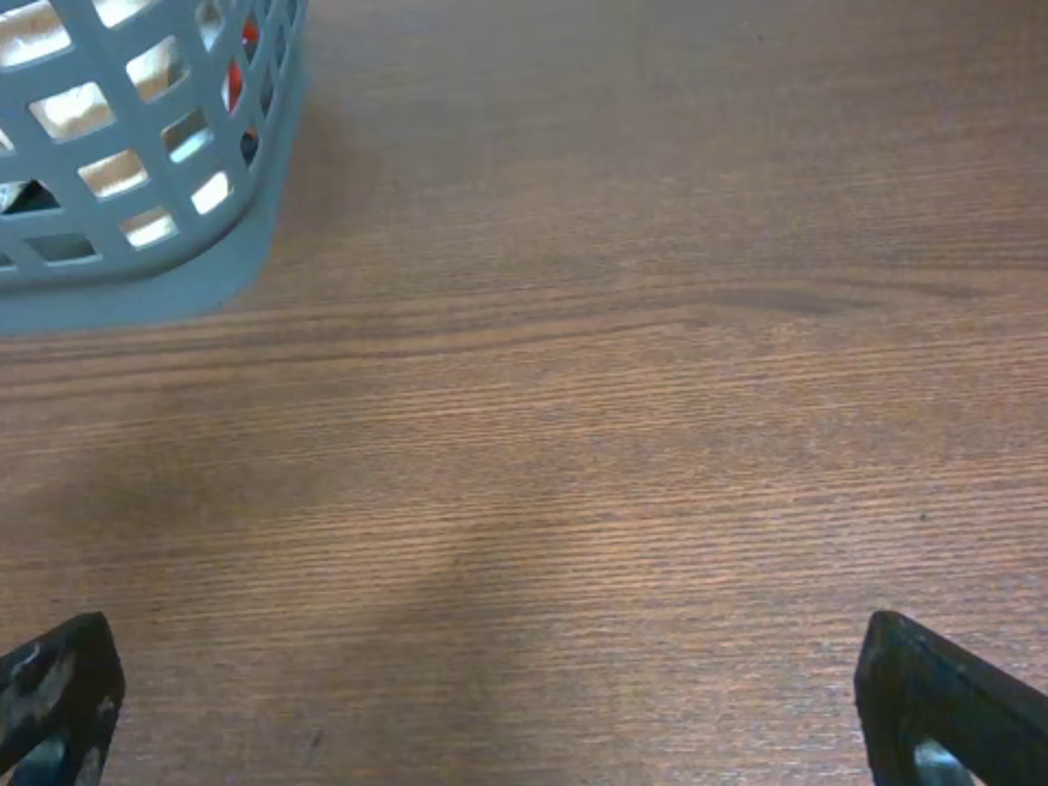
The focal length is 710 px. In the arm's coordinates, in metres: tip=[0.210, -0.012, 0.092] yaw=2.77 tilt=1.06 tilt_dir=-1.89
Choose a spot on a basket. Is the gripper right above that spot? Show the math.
Basket: at (62, 254)
Spot straight below the gripper: (536, 771)
Gap right in the image ≈ -0.167 m
Gap up in the image ≈ 0.164 m
Image right, in the arm's axes = (cos(yaw), sin(yaw)) = (cos(2.77), sin(2.77)) = (-0.932, 0.363)
Image up, in the arm's axes = (-sin(yaw), cos(yaw)) = (-0.363, -0.932)
Move = gap right * image right + gap up * image up = -0.167 * (-0.932, 0.363) + 0.164 * (-0.363, -0.932) = (0.096, -0.213) m
Target = tip + move = (0.210, -0.012) + (0.096, -0.213) = (0.306, -0.225) m
Distance to move = sqrt(0.096^2 + (-0.213)^2) = 0.234 m
Lined up (within 0.02 m)? 0.234 >= 0.02, so no
